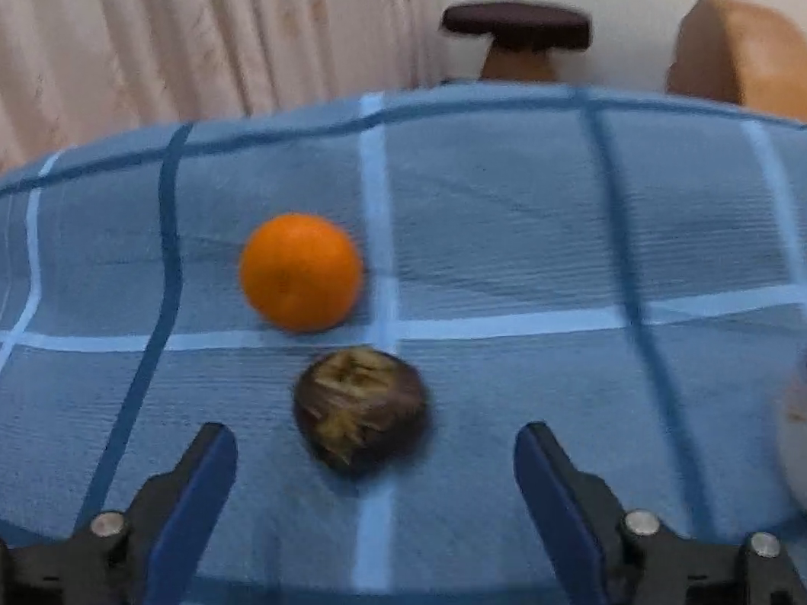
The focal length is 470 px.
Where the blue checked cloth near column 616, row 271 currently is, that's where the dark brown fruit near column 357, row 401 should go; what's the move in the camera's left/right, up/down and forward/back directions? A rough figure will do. Right: 4 inches; up: 2 inches; forward: 2 inches.
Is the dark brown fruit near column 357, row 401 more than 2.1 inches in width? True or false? False.
